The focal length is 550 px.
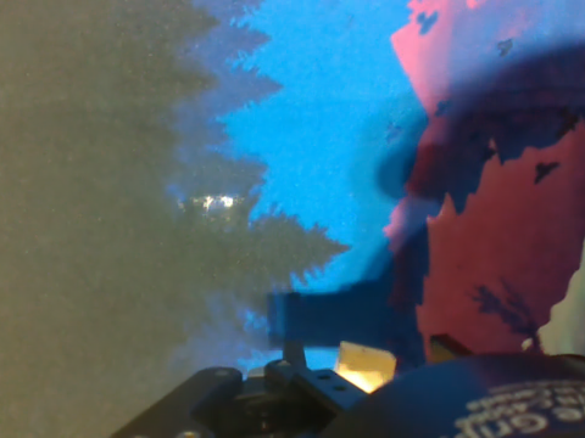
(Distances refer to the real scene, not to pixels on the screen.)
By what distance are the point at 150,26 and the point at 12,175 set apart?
0.10 m

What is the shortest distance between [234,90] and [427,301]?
5.71 inches

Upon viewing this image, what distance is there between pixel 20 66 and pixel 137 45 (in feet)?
0.20

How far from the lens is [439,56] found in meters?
0.28

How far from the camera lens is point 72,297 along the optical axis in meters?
0.28

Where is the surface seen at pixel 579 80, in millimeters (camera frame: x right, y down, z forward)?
(141, -68, 278)

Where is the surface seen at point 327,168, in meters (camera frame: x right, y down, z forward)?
(0.018, -0.026, 0.280)

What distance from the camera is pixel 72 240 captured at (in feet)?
0.92

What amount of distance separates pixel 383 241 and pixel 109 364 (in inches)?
6.09

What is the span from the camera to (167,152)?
0.915 feet

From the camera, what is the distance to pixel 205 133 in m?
0.28

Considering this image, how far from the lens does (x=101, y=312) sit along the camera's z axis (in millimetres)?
281

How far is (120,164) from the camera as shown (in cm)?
27.9

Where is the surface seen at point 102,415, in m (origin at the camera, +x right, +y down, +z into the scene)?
(-0.098, 0.102, 0.283)

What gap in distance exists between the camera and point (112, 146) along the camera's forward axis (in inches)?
10.95

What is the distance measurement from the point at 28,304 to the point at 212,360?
99mm

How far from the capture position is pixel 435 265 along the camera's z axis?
0.927ft

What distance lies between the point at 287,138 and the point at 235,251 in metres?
0.06
